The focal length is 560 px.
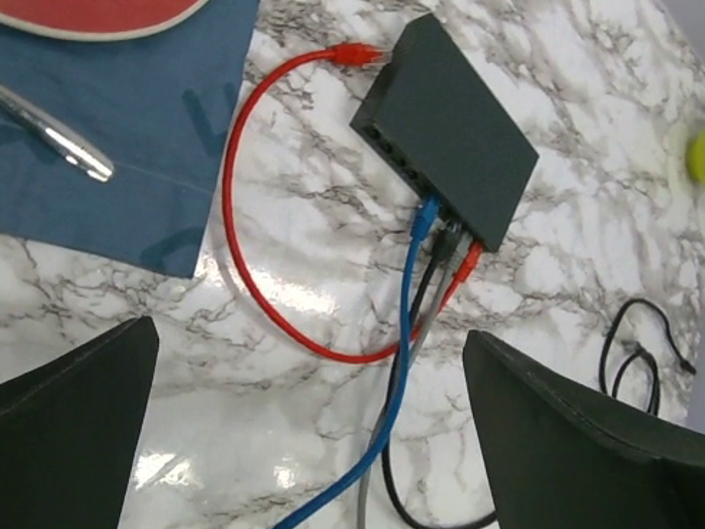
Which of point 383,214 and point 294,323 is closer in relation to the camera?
point 294,323

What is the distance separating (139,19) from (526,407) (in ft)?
0.85

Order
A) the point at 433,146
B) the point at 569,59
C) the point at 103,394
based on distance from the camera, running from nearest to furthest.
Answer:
1. the point at 103,394
2. the point at 433,146
3. the point at 569,59

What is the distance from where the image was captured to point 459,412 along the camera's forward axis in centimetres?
46.5

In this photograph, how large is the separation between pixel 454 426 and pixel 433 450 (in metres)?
0.03

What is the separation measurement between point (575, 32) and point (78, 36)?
479mm

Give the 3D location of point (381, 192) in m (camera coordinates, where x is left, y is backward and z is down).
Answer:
(-0.021, -0.406, -0.051)

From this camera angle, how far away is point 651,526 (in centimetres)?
6.3

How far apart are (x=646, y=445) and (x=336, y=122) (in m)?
0.33

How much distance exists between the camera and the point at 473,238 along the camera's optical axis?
446 mm

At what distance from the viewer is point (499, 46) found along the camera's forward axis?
0.49m

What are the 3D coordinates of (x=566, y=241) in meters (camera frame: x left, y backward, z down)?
(-0.210, -0.558, -0.022)

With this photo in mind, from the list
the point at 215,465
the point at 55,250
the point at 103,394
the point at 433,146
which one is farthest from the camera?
the point at 433,146

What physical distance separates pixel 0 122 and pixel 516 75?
40.9 cm

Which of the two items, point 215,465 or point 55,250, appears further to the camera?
point 215,465

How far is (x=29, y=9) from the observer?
0.24 m

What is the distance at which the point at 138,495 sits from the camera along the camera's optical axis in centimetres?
30.0

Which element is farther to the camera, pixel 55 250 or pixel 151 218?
pixel 151 218

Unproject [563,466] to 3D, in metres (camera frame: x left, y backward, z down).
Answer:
(-0.033, -0.087, 0.031)

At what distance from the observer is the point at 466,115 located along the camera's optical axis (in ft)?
1.39

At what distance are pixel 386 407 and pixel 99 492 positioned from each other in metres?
0.30

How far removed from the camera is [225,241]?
13.00 inches

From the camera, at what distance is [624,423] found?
86 mm
